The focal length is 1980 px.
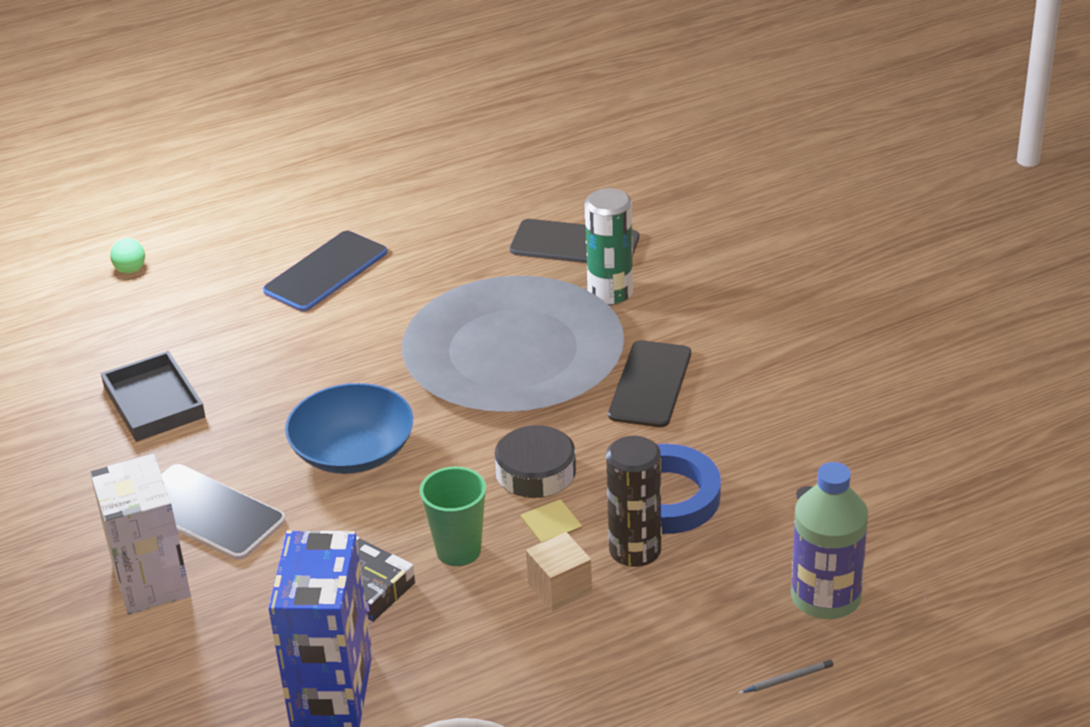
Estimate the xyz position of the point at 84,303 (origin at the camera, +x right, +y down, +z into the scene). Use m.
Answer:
(-0.550, -0.072, 2.365)

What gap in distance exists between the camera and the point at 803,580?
188.9 cm

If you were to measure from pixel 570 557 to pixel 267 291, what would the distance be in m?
0.625

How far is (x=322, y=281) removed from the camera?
2.366 m

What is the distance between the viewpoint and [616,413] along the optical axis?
214.9 centimetres

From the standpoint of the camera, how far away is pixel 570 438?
208.1 centimetres

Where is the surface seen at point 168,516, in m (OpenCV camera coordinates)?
(-0.361, 0.146, 1.894)

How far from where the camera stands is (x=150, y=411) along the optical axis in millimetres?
2193

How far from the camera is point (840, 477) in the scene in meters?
1.829

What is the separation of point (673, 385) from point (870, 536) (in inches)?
12.07

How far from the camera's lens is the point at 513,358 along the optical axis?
2.239 meters

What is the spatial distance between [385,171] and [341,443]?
547 mm

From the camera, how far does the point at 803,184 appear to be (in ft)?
8.215

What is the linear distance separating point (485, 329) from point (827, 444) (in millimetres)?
429

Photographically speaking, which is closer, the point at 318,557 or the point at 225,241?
the point at 318,557

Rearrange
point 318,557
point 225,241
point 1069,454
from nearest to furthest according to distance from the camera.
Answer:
point 318,557 → point 1069,454 → point 225,241

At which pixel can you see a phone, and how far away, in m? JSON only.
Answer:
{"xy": [324, 271], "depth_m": 2.383}

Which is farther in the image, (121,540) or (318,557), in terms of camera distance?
(121,540)

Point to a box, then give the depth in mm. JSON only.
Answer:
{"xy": [140, 534], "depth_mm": 1895}
